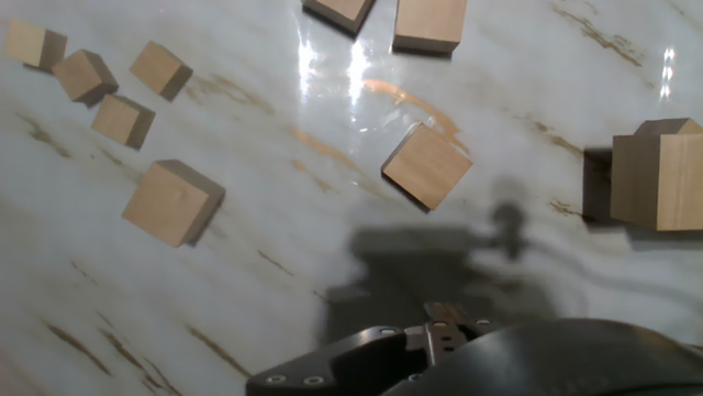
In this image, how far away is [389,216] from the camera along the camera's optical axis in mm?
429

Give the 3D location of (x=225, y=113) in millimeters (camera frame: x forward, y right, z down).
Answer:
(418, -112, -72)

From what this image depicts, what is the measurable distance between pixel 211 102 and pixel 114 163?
98mm

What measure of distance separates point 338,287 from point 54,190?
0.842ft

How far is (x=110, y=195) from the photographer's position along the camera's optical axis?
0.426m

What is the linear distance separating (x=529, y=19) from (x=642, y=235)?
20.9 cm

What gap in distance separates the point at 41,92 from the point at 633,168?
0.463 meters

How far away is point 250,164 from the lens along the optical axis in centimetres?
42.4

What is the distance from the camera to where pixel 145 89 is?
416mm

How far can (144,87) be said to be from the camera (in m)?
0.415

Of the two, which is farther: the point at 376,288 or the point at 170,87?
the point at 376,288

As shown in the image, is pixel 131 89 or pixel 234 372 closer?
pixel 131 89

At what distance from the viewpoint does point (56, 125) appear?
419 millimetres

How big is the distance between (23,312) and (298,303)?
241 millimetres

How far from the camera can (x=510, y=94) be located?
1.366ft

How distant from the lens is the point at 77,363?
0.443 meters

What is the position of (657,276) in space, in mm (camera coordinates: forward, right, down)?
(436, 261, 67)

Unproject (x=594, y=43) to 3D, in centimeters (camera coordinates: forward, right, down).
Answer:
(41.2, 19.5, -12.9)

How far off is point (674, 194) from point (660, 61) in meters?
0.161

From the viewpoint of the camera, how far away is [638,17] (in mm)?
409
